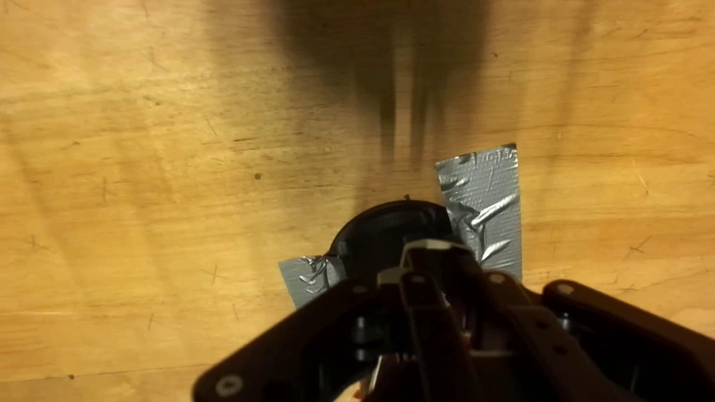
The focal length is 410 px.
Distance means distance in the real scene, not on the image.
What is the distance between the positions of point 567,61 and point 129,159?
0.252 meters

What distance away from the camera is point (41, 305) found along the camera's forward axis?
0.946 feet

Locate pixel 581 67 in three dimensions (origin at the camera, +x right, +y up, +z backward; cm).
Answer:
(12.1, 7.4, -22.4)

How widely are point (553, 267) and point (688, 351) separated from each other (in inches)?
8.44

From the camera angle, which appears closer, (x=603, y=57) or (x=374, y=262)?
(x=603, y=57)

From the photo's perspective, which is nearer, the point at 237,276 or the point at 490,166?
the point at 490,166

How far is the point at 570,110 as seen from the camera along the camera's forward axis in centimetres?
23.7

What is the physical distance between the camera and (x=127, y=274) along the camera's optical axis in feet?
0.914

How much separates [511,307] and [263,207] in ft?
0.603

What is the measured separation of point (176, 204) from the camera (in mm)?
254

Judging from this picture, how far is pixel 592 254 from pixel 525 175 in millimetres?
91

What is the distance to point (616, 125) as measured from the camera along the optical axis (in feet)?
0.798

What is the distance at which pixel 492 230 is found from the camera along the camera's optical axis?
27.6 cm

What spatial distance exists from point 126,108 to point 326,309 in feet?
0.593

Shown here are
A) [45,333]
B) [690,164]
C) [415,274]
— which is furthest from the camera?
[45,333]

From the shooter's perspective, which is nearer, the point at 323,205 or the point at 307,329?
the point at 307,329

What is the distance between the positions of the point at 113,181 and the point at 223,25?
11.5cm

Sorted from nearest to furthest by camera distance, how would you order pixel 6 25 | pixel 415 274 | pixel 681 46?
pixel 415 274
pixel 6 25
pixel 681 46

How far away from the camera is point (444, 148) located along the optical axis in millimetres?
245

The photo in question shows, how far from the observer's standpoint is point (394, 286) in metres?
0.132

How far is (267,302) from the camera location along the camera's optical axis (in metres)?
0.299

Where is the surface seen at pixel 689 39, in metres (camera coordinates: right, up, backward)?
(0.176, 0.088, -0.220)

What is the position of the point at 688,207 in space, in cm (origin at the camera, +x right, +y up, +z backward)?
(22.2, -0.3, -27.7)
